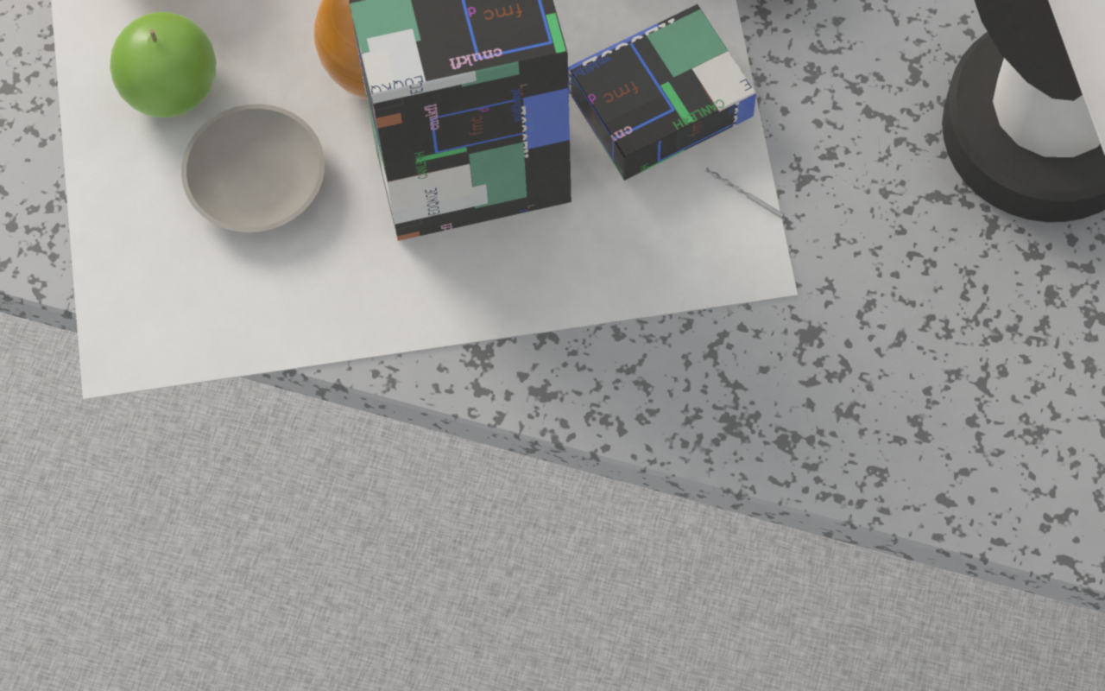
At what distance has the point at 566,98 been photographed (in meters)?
1.264

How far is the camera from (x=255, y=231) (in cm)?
135.6

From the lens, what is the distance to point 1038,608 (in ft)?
7.079

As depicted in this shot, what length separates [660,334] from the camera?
1.346 m

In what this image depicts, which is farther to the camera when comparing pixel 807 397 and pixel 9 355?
pixel 9 355

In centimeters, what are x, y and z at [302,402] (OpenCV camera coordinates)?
(-23.3, 5.3, 224.8)

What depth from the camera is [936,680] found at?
213.4cm

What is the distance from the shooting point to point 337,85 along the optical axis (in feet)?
4.627

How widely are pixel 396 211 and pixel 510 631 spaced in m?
0.888

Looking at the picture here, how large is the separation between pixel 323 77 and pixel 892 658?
3.133 feet

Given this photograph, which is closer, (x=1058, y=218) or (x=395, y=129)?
(x=395, y=129)

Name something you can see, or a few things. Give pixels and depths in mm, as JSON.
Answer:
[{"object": "box", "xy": [465, 108], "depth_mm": 1248}]

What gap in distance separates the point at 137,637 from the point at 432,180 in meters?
0.969

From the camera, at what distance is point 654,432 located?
132.3 centimetres

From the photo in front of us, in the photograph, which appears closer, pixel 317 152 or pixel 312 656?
pixel 317 152

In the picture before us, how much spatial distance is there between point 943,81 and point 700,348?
0.222 metres

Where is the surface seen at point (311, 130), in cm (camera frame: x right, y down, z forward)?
(-13.8, -12.3, 138.0)

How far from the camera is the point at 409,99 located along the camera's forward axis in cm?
122.6
